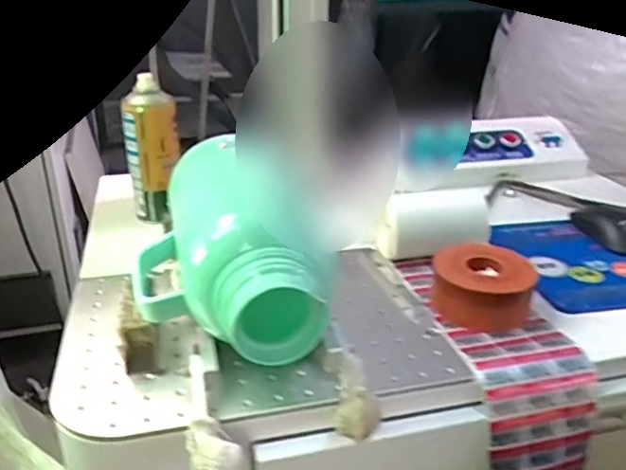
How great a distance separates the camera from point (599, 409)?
52.8 cm

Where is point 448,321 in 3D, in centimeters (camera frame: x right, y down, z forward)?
(13.5, 8.6, 58.2)

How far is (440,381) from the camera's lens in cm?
50.1

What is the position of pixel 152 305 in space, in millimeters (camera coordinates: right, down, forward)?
(-130, 57, 473)

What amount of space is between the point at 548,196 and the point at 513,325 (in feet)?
1.282

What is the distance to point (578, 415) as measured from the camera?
521mm

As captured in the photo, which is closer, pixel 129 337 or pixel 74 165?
pixel 129 337

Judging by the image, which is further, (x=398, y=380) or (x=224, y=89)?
(x=224, y=89)

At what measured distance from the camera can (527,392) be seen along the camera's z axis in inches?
20.03

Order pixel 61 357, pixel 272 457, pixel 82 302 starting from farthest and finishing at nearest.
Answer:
pixel 82 302, pixel 61 357, pixel 272 457

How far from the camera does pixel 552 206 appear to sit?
896 millimetres

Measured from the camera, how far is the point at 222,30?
7.074 feet

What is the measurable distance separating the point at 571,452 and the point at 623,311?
162 mm

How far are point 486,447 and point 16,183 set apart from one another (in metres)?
1.179

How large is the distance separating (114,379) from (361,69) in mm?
506

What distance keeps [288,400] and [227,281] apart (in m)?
0.108

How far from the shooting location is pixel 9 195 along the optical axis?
1.299 meters

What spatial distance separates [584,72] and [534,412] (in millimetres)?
1343

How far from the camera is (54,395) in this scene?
1.549ft

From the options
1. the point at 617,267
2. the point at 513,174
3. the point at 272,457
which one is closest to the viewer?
the point at 272,457

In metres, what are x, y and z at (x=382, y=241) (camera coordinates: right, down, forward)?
(0.084, 0.007, 0.711)

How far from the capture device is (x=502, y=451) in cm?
50.8

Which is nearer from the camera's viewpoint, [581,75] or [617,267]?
[617,267]
